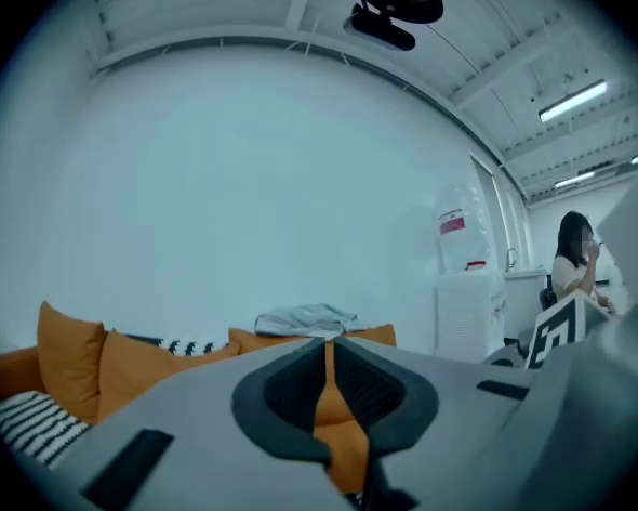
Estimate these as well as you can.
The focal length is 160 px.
The spot at pixel <201, 272> or the spot at pixel <377, 220>, which one's closer?
the spot at pixel <201, 272>

Compute the depth of the spot at pixel <447, 251> in camera coordinates.
~659 mm

Of the spot at pixel <419, 174> and the spot at pixel <212, 295>, which is a longer way from the camera?
the spot at pixel <419, 174>

I want to know how far the spot at pixel <300, 385> is from the camera.
~75 mm

How far away from the viewer does the spot at pixel <249, 217> sit?
~604 mm

Can you measure the spot at pixel <419, 174> to the spot at pixel <447, 251>?
~522 mm

